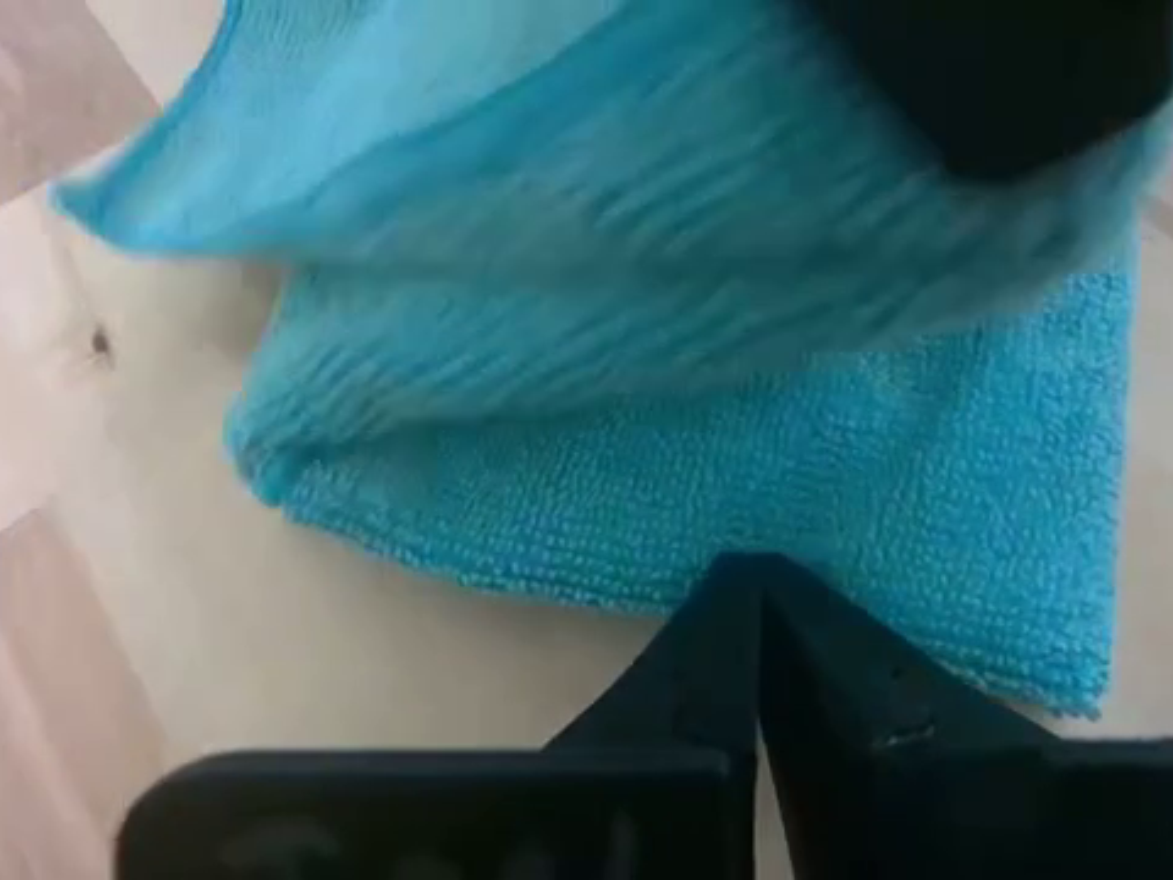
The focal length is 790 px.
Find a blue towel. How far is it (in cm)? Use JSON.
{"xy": [668, 333], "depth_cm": 9.7}
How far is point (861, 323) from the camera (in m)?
0.10
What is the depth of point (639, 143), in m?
0.09
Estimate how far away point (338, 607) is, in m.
0.12
